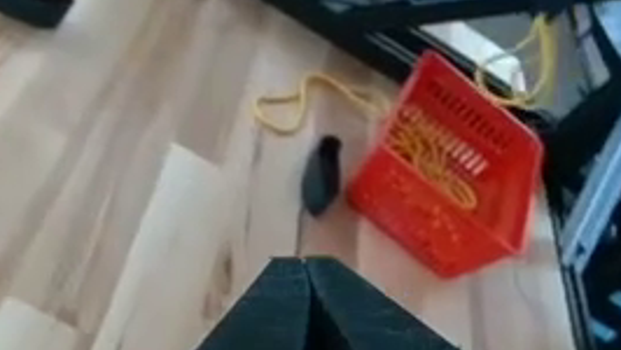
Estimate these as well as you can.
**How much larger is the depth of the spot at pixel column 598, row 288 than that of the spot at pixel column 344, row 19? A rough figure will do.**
The spot at pixel column 598, row 288 is more remote from the camera than the spot at pixel column 344, row 19 by 14 cm.

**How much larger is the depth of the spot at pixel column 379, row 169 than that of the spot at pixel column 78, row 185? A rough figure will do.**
The spot at pixel column 379, row 169 is more remote from the camera than the spot at pixel column 78, row 185 by 9 cm.

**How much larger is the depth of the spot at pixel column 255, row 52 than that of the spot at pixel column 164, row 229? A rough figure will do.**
The spot at pixel column 255, row 52 is more remote from the camera than the spot at pixel column 164, row 229 by 15 cm.

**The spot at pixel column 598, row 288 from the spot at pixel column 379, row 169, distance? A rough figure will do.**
Measured point to point, the spot at pixel column 598, row 288 and the spot at pixel column 379, row 169 are 37 cm apart.

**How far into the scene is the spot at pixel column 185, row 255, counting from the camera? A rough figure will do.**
The spot at pixel column 185, row 255 appears at a camera distance of 39 cm.

